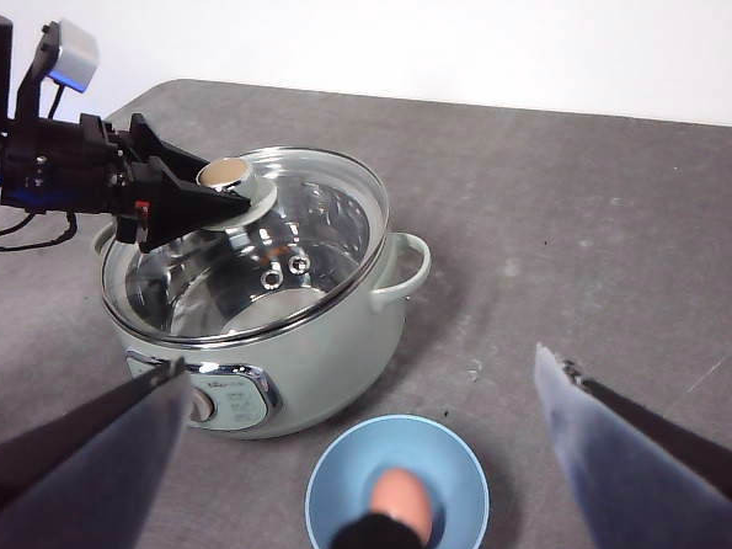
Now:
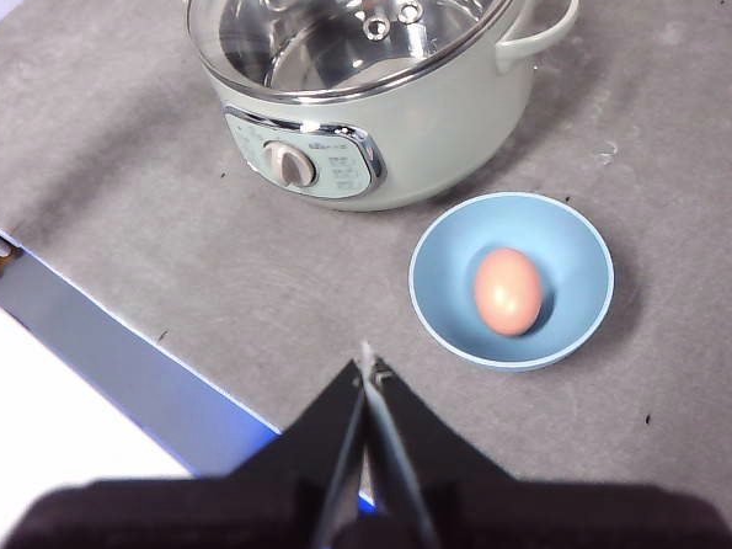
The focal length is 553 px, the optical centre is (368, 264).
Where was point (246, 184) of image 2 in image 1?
hidden
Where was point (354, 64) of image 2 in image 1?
[252, 299]
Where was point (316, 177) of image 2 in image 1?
[215, 412]
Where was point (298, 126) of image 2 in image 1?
[197, 367]
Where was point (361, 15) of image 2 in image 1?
[255, 260]
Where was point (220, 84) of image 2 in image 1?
[124, 332]
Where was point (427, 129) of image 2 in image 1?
[316, 363]
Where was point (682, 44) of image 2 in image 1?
[520, 277]
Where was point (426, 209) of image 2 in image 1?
[320, 432]
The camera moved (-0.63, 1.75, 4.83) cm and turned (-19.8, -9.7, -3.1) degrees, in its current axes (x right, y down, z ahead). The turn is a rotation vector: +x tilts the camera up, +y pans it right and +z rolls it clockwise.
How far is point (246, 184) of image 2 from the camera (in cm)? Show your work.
Match in image 1: hidden, so can't triangulate
Estimated depth ≈ 49.8 cm
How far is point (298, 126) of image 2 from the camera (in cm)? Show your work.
Match in image 1: (197, 367)
Lens distortion: small
With the camera's turn undone = (197, 367) rotated by (19.8, 9.7, 3.1) degrees = (296, 167)
Parallax in y = 167 - 126 = 41 px
Pixels from centre = 167 - 264 = -97 px
Depth = (focal length * move down - pixels from centre * move ahead) / parallax = (553 * 1.75 - (-97) * 4.83) / 41 = (967.75 - (-468.51)) / 41 = 1436.26 / 41 = 35.0 cm
